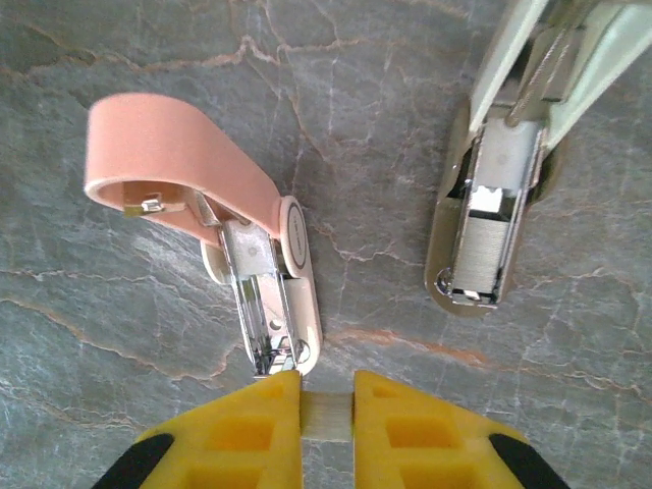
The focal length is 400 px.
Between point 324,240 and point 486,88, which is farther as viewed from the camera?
point 324,240

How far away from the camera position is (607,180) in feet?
0.401

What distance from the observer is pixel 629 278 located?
0.419 feet

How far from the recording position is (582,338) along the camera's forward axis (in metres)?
0.134

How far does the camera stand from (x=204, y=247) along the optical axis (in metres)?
0.120

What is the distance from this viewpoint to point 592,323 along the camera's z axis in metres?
0.133

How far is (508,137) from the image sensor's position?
104 mm

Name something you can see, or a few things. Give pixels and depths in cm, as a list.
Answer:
- pink stapler (184,154): 7.3 cm
- staples (326,419): 8.9 cm
- cream stapler (489,223): 11.3 cm
- grey tabletop (388,71): 12.4 cm

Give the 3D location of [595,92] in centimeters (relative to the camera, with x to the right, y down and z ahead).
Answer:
(5.6, -3.1, 8.3)

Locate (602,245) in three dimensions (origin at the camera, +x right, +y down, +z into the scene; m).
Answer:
(0.087, 0.001, 0.127)

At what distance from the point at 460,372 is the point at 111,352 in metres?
0.138

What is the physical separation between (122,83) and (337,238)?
9.2cm

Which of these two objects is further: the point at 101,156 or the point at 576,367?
the point at 576,367

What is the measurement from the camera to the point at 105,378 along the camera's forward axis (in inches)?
6.51

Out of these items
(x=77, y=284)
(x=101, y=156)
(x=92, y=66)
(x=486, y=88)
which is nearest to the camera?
(x=101, y=156)

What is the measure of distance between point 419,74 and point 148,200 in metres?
0.088

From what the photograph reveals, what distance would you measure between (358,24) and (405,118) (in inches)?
1.26

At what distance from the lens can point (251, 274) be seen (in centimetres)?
12.5
